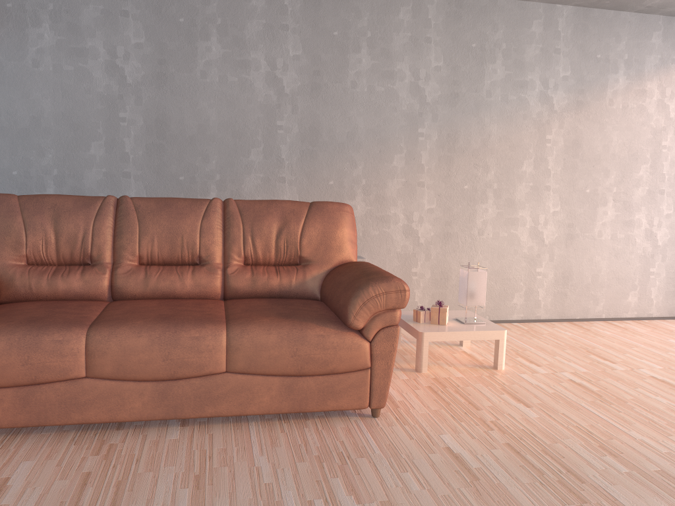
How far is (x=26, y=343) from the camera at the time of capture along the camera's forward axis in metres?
2.30

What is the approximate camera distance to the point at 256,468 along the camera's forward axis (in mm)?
2177

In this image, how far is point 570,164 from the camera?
4.64 m

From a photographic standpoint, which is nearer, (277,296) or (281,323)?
(281,323)

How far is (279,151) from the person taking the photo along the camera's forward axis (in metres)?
4.15

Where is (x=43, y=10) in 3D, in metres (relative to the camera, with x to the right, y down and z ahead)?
(-1.88, -1.55, 3.73)

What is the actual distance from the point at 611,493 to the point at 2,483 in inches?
84.0

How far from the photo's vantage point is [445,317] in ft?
11.5

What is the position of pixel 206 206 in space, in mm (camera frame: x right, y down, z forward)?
(-712, -253, 3182)

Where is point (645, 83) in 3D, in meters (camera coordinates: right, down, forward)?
(2.47, -1.36, 4.69)

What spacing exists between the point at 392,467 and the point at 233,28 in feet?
10.1

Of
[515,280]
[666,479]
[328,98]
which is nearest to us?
[666,479]

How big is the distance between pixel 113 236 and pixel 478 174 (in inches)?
107

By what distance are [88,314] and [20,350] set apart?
1.17 feet

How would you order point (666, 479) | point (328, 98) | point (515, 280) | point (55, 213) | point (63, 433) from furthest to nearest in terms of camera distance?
1. point (515, 280)
2. point (328, 98)
3. point (55, 213)
4. point (63, 433)
5. point (666, 479)

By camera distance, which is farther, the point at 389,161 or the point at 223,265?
the point at 389,161

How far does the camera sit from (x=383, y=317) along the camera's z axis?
2.60 m

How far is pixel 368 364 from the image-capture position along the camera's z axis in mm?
2607

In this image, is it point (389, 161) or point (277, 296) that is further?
point (389, 161)

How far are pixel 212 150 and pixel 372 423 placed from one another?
2292 mm

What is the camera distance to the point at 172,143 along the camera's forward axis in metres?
3.99

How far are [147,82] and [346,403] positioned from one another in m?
2.59

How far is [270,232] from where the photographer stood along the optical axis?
125 inches
